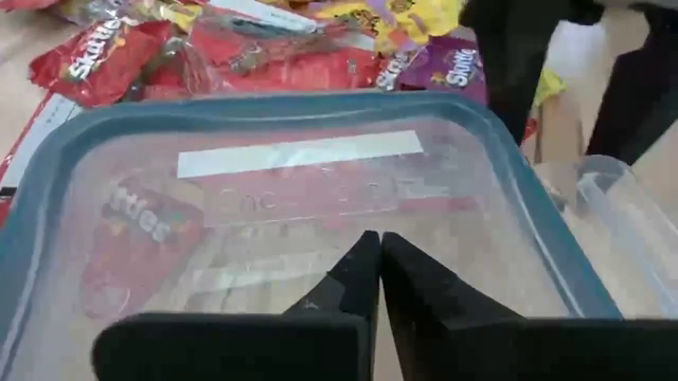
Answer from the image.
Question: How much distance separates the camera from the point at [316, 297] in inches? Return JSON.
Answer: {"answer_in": 2.5}

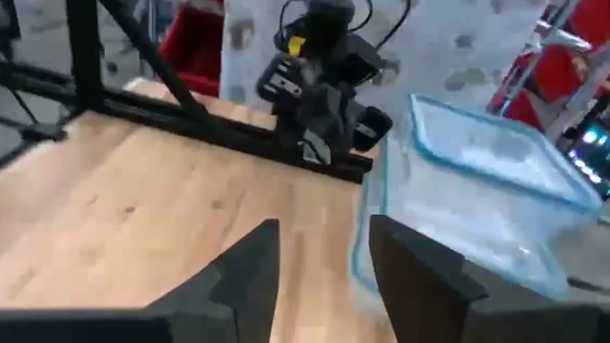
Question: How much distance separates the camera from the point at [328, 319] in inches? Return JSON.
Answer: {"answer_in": 16.1}

